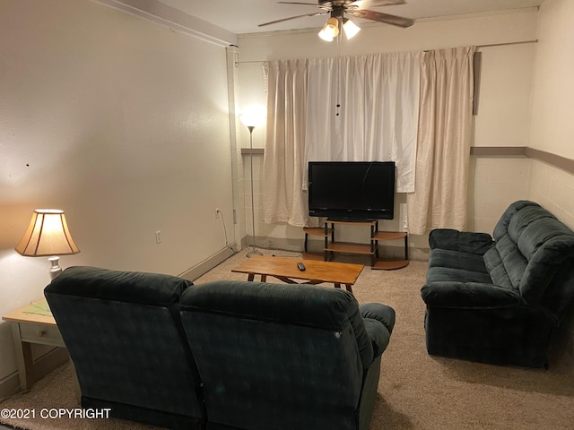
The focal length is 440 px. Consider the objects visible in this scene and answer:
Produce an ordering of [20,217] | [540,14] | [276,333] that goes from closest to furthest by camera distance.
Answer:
[276,333]
[20,217]
[540,14]

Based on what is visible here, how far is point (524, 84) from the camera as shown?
4355mm

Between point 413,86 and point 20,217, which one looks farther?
point 413,86

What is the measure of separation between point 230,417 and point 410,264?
3284 millimetres

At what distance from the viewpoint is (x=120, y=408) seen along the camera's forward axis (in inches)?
89.0

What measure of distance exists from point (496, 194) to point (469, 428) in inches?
119

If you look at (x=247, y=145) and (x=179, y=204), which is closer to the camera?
(x=179, y=204)

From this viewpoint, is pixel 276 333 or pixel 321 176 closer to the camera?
pixel 276 333

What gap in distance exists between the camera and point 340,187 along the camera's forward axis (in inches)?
195

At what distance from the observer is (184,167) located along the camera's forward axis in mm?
4301

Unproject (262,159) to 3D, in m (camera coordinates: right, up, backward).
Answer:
(-0.30, 0.68, -5.38)

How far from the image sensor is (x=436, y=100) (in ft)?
15.0

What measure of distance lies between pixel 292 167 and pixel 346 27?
93.9 inches

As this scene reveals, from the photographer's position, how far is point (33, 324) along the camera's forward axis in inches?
97.5

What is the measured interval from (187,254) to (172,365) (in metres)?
2.48

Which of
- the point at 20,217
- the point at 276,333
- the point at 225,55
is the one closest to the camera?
the point at 276,333

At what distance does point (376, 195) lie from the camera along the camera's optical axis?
4.84m

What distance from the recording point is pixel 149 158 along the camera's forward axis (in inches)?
148

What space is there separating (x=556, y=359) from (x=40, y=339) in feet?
10.3

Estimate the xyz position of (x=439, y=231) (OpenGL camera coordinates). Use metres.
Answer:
(1.41, -0.15, -4.07)

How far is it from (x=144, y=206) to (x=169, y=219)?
0.40 m

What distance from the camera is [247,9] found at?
160 inches

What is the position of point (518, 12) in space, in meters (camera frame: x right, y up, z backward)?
(2.24, 1.96, -4.24)
